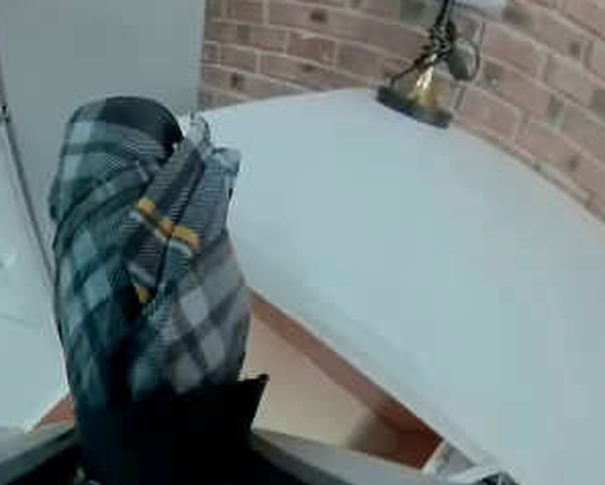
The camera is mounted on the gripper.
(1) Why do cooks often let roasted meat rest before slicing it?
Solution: Resting helps the meat keep more of its juices when it is cut.
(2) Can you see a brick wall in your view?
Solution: Yes, there is one.
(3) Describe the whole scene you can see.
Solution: A bundled plaid fabric item in dark grey and white, with some yellow stripes, is close to the camera on the left. Beyond it is a wide white surface with a dark round base with a brass-coloured part near the far edge. A brick wall runs behind the surface.
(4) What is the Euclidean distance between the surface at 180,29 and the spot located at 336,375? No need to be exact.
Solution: 72 cm
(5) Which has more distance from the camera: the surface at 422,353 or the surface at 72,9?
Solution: The surface at 72,9
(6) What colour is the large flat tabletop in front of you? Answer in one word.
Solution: White
